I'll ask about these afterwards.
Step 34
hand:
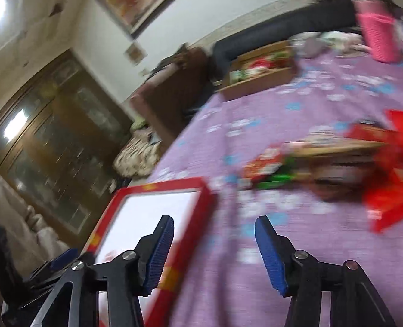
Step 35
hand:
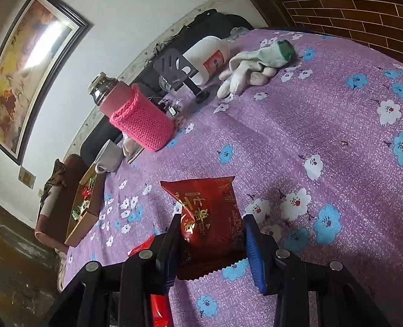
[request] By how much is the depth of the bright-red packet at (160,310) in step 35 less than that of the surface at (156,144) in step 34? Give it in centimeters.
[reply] 158.7 cm.
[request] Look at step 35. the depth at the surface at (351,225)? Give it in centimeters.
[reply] About 8.6 cm.
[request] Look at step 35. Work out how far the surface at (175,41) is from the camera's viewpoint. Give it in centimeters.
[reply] About 119.9 cm.
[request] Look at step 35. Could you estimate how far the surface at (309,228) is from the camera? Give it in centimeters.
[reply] About 10.9 cm.
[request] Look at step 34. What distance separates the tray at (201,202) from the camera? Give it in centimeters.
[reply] About 22.7 cm.
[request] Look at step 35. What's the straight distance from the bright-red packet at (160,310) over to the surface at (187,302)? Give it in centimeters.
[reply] About 3.1 cm.
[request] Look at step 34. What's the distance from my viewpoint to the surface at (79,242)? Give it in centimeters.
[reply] About 235.5 cm.
